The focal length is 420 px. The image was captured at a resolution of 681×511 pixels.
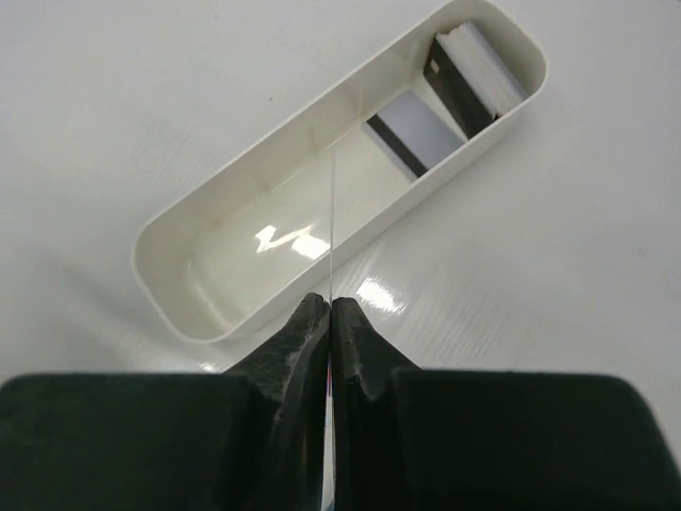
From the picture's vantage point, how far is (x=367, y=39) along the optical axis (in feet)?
1.33

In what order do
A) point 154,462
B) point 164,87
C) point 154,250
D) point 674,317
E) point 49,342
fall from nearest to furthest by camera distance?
point 154,462
point 154,250
point 674,317
point 49,342
point 164,87

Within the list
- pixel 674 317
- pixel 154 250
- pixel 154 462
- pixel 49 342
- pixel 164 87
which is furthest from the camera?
pixel 164 87

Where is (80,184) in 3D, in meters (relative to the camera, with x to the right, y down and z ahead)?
(-0.245, -0.064, 0.394)

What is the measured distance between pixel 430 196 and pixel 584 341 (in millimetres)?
175

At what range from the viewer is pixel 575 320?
1.132 ft

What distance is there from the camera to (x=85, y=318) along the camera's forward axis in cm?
36.9

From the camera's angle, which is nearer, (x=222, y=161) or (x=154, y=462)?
(x=154, y=462)

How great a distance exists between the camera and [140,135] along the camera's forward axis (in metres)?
0.40

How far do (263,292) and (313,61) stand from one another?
0.23m

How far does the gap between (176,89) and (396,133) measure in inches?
8.64

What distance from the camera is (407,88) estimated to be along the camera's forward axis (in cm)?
39.0

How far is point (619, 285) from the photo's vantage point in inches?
13.70

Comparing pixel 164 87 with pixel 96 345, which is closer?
pixel 96 345

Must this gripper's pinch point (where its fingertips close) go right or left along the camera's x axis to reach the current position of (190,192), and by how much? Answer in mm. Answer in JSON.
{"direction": "left", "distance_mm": 104}

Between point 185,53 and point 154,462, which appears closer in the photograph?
point 154,462

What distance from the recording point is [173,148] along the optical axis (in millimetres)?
395

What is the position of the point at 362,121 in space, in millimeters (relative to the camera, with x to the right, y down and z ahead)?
(23, -121, 386)

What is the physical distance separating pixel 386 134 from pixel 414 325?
0.17 m

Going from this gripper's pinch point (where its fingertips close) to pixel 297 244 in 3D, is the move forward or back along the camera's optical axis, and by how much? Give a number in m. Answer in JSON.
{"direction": "forward", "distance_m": 0.220}

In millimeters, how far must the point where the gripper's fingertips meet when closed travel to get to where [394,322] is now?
214

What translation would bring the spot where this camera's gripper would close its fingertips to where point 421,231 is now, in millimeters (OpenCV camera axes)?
(76, -37, 217)

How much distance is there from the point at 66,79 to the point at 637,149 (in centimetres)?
55.0

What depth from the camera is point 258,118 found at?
396mm

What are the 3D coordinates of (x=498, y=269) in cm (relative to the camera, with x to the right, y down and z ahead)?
(13.7, 1.5, 35.6)

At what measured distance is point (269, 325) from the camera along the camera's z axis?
357 millimetres

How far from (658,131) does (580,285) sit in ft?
0.53
